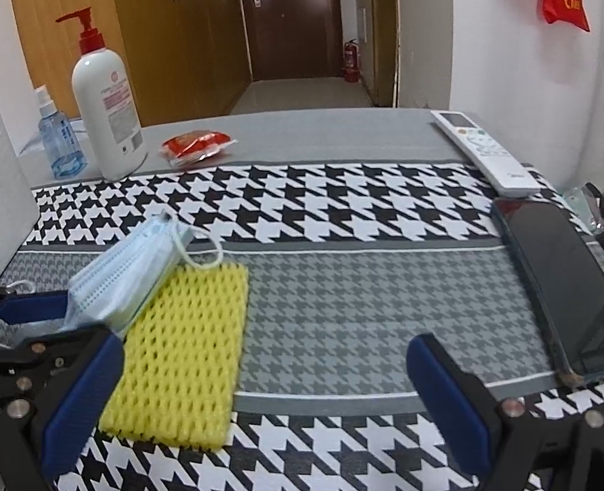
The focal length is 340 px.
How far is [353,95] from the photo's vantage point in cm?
290.5

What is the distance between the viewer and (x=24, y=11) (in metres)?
0.881

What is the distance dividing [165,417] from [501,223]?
253 millimetres

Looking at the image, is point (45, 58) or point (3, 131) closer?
point (3, 131)

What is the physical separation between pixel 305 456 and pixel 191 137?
323mm

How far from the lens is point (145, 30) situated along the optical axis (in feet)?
4.039

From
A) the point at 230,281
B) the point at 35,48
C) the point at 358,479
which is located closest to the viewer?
the point at 358,479

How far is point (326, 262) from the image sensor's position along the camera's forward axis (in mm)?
224

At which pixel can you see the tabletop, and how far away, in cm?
(376, 304), 19.5 cm

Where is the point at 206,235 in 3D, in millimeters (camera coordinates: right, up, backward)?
(-72, 7, -251)

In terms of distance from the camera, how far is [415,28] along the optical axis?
1.331 metres

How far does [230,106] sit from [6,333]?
2.870 m

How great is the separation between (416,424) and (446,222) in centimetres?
16.2

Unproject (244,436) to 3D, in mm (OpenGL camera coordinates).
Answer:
(-25, -88, -138)

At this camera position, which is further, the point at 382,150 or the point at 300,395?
the point at 382,150

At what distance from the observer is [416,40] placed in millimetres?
1348

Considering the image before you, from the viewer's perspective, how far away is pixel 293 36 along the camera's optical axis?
3169 mm

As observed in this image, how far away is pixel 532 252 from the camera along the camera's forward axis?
7.96 inches
